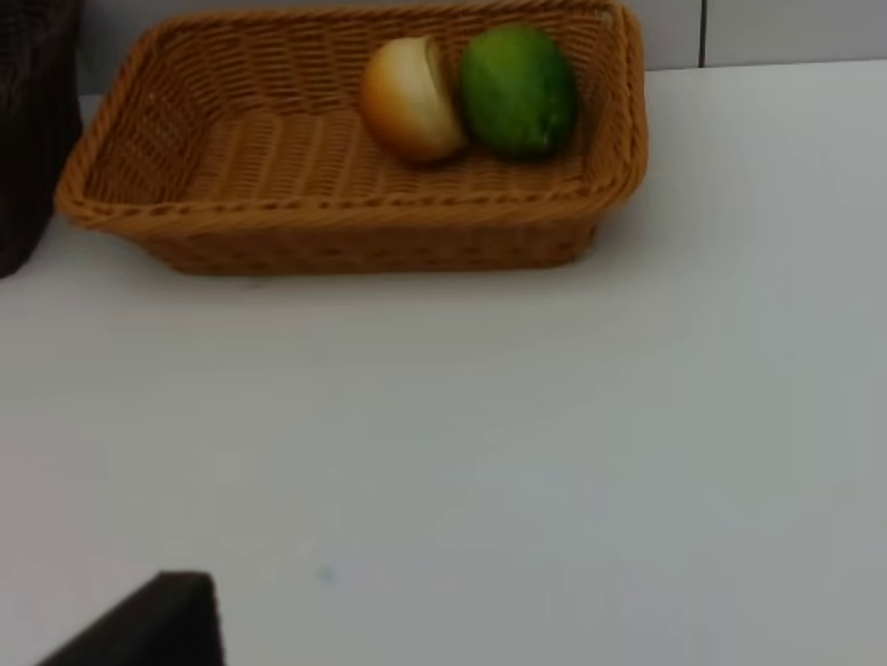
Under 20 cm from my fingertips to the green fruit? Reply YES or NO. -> NO
